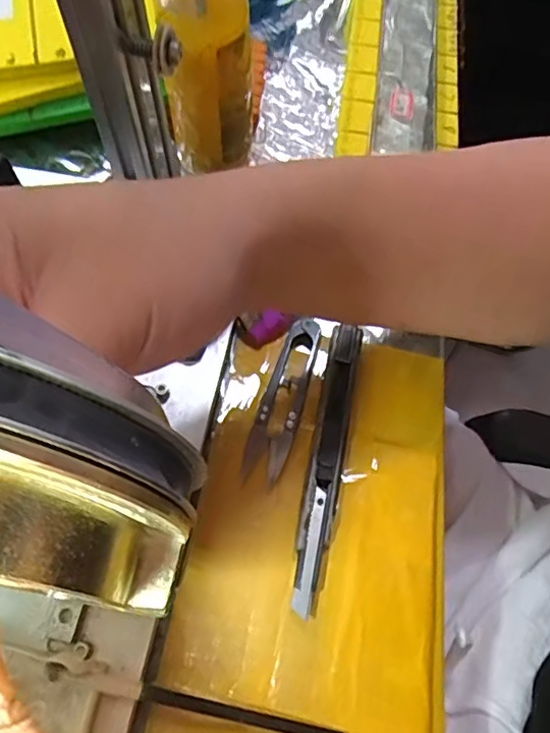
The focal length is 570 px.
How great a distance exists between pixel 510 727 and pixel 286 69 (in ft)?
1.56

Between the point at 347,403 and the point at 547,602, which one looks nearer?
the point at 347,403

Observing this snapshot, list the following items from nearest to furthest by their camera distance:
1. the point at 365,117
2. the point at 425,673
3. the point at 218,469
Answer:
the point at 425,673, the point at 218,469, the point at 365,117

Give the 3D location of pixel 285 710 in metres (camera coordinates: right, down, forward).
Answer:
(0.005, 0.151, 0.251)

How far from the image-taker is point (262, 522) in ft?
0.95

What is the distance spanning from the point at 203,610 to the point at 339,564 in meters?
0.07

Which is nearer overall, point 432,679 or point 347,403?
point 432,679

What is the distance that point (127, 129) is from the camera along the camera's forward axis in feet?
0.90

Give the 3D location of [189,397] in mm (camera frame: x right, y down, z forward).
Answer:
(-45, 16, 301)

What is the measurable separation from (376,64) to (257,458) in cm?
31.4

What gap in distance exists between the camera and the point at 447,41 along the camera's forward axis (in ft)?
1.45

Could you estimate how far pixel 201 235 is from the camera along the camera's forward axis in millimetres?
172

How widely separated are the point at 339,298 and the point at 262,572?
138mm

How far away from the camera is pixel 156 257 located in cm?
16.2

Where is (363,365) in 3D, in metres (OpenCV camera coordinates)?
(0.051, 0.000, 0.328)

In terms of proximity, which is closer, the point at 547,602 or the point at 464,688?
the point at 464,688

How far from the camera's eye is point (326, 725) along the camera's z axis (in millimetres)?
248

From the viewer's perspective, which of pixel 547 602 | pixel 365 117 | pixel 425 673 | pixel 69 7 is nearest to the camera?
pixel 69 7

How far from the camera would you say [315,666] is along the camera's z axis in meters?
0.26

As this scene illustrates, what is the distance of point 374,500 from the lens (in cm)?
29.4

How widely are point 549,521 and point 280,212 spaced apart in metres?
0.33

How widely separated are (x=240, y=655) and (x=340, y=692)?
47 millimetres

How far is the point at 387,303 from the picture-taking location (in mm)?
250
